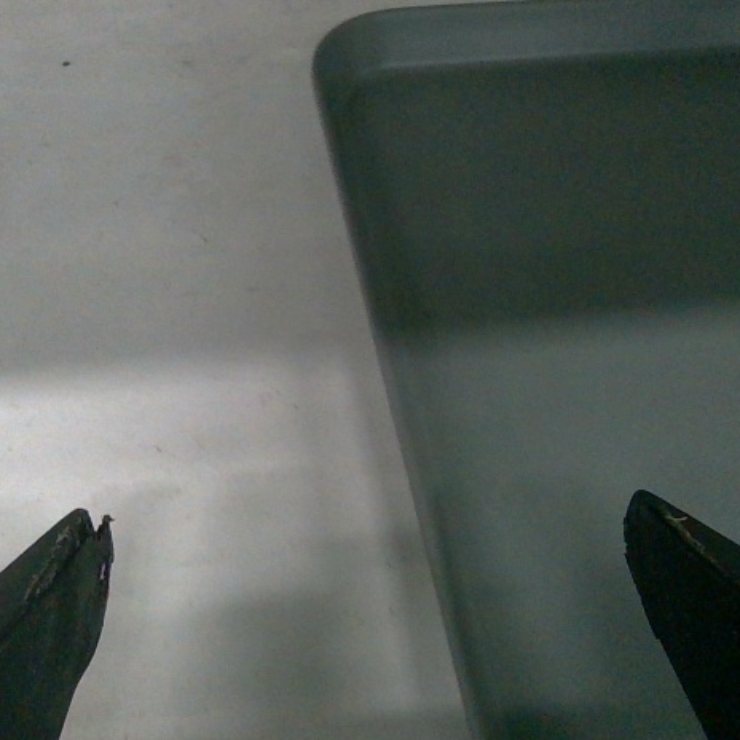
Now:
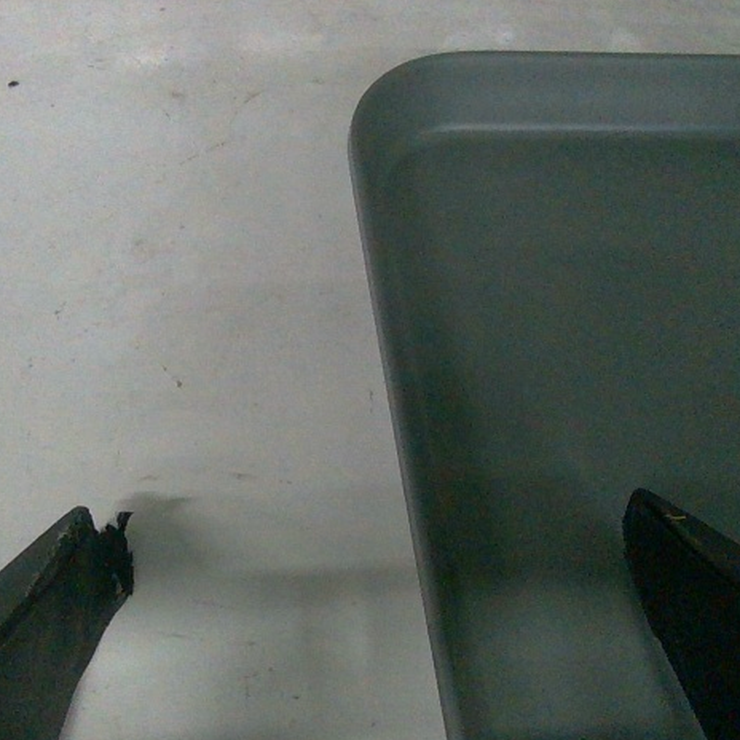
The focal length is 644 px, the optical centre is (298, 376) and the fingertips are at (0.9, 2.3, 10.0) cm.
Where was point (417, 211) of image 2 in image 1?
[371, 133]
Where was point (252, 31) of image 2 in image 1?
[239, 15]
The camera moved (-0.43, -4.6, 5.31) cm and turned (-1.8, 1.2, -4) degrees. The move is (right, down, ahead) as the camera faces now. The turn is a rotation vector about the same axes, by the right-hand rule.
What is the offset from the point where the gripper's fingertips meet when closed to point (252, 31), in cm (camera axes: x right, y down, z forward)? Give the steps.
Same point in image 1: (239, 15)
Lens distortion: small
With the camera's turn undone = (239, 15) rotated by (1.8, -1.2, 4) degrees = (251, -17)
Shift in y = -17 − 31 = -48 px
Pixels from centre = -17 − 376 = -393 px
Depth = (focal length × move down − pixels from centre × move ahead) ÷ shift = (644 × (-4.6) − (-393) × 5.31) ÷ (-48) = (-2962.4 − (-2086.83)) ÷ (-48) = -875.57 ÷ (-48) = 18.2 cm
Right of the camera = (x − centre x) × depth ÷ focal length = (252 − 298) × 18.2 ÷ 644 = -1.3 cm
Down from the camera = (y − centre y) × depth ÷ focal length = (31 − 376) × 18.2 ÷ 644 = -9.8 cm
Offset = (right, down, depth) − fingertips = (-1.3, -9.8, 18.2) − (0.9, 2.3, 10.0) = (-2.2, -12.1, 8.2) cm
Between the fingers? no
